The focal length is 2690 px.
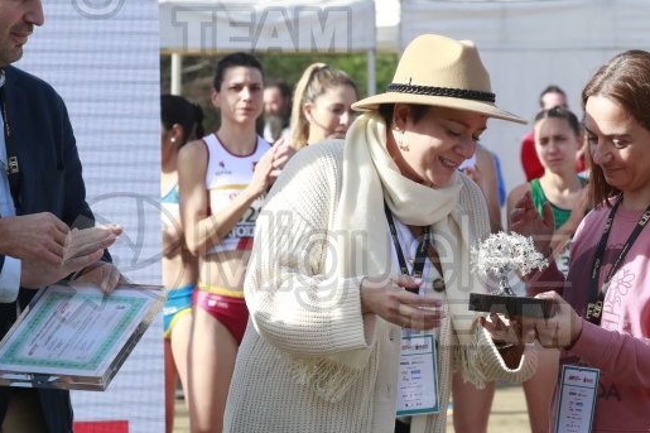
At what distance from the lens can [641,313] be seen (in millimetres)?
6322

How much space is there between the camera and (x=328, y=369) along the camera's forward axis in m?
6.10

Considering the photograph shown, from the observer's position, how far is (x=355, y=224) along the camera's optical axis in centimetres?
613

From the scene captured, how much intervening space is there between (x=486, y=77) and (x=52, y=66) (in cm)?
392

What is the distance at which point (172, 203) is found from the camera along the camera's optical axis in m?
12.6

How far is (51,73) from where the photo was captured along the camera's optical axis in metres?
10.0

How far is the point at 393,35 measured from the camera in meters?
22.2

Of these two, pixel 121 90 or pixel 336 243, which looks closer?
pixel 336 243

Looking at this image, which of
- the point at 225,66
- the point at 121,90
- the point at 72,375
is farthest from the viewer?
the point at 225,66

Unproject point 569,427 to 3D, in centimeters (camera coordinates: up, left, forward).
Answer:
(-50, -58, 637)

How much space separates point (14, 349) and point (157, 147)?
4526 mm

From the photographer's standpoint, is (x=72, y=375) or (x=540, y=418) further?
(x=540, y=418)

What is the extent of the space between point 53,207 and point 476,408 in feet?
16.8

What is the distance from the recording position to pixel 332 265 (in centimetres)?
617

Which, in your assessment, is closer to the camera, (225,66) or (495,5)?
(225,66)

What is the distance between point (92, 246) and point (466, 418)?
5.52 m

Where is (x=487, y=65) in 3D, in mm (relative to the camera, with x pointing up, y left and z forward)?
(1255, -1350, 22302)

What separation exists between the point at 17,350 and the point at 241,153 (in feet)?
20.3

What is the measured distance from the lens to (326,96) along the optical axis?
1133 centimetres

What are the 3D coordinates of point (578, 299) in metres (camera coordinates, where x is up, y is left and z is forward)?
(-0.20, -0.62, 6.60)

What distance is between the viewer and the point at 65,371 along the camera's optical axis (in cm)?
555

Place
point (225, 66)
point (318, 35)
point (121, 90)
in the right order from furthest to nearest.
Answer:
point (318, 35)
point (225, 66)
point (121, 90)

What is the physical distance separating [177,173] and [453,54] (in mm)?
6113
